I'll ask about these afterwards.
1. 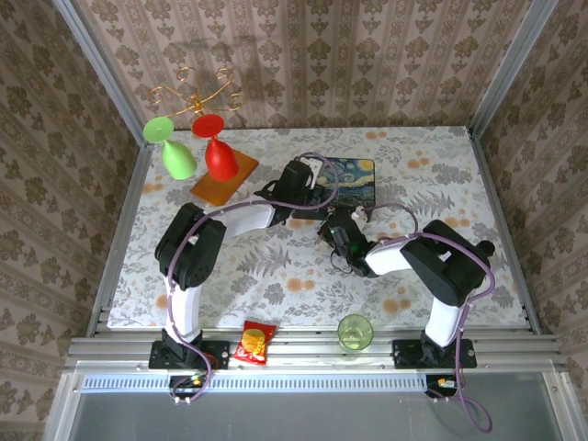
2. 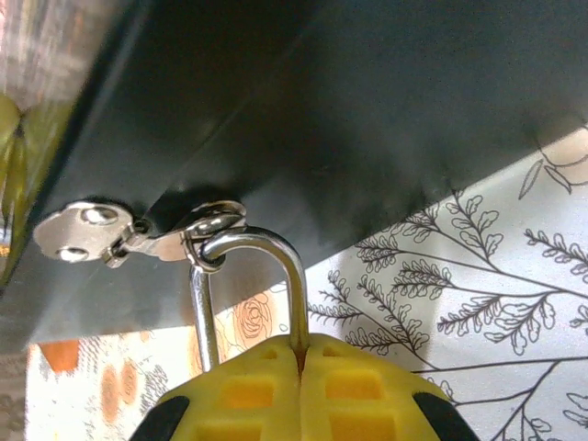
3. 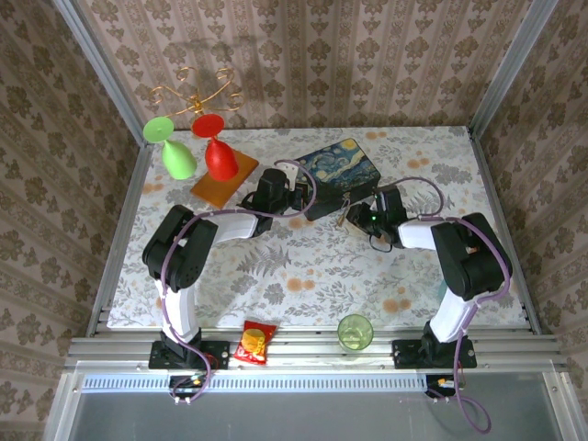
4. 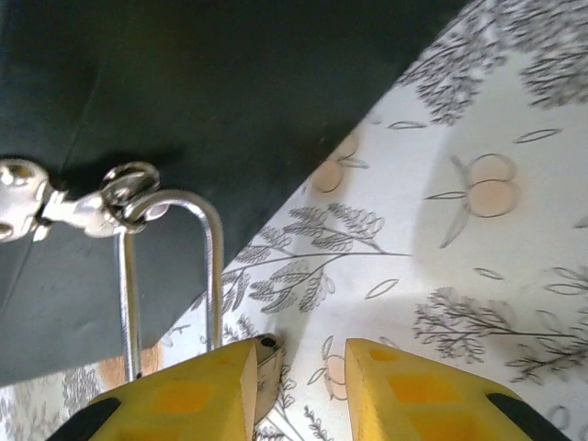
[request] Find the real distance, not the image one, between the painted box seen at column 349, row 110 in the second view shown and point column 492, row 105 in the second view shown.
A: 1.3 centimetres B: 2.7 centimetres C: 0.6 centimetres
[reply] B
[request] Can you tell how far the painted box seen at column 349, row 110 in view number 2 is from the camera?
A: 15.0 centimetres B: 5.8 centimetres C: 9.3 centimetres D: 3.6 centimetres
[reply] B
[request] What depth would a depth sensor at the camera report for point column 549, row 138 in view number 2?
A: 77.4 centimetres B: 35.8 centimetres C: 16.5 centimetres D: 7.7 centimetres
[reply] D
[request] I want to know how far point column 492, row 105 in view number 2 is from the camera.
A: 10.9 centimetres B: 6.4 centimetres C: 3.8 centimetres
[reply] B
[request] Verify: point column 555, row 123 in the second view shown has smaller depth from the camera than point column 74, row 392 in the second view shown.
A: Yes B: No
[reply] A
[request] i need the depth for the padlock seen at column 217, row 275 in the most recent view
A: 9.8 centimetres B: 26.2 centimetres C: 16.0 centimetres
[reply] A
